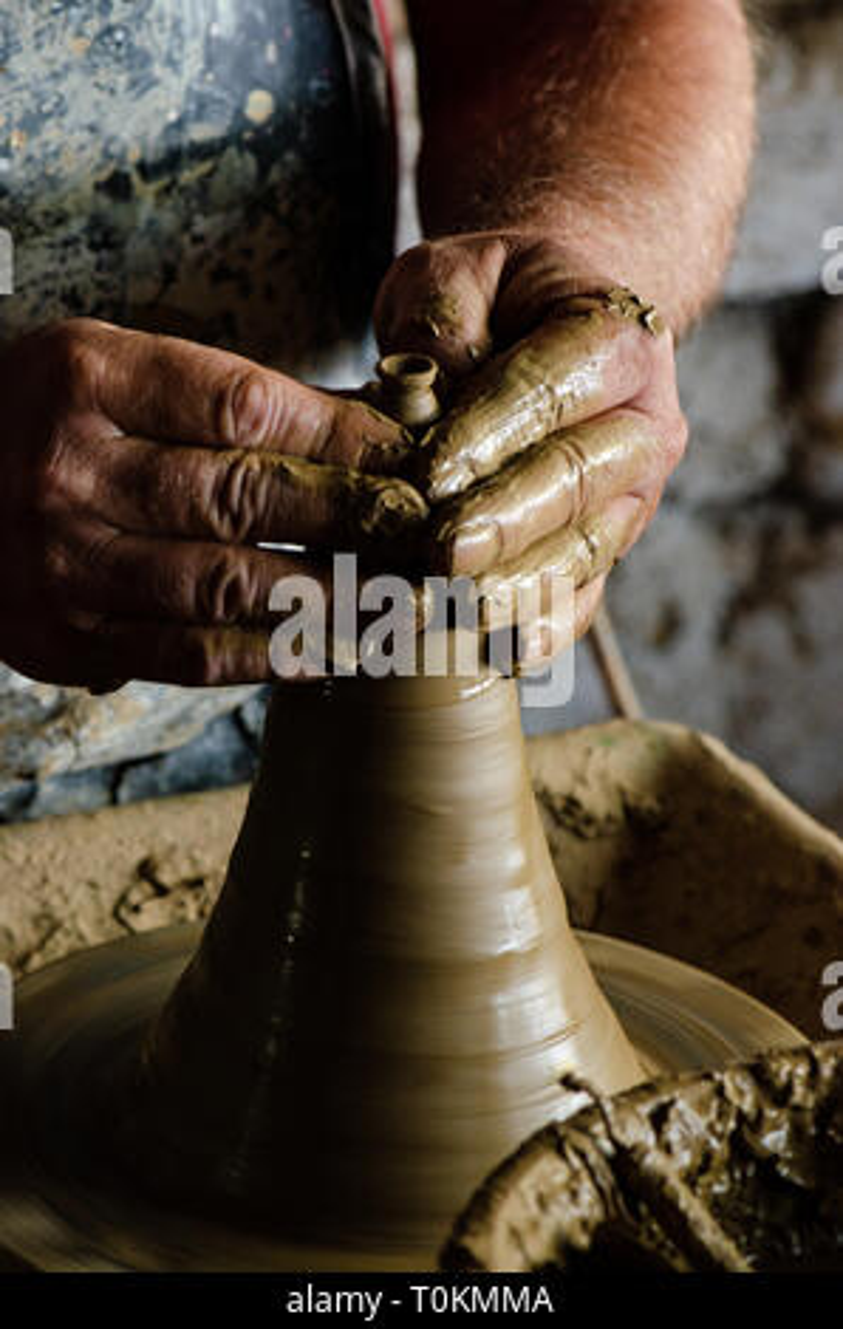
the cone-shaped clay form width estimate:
24.0 centimetres
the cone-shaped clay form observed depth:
104.8 centimetres
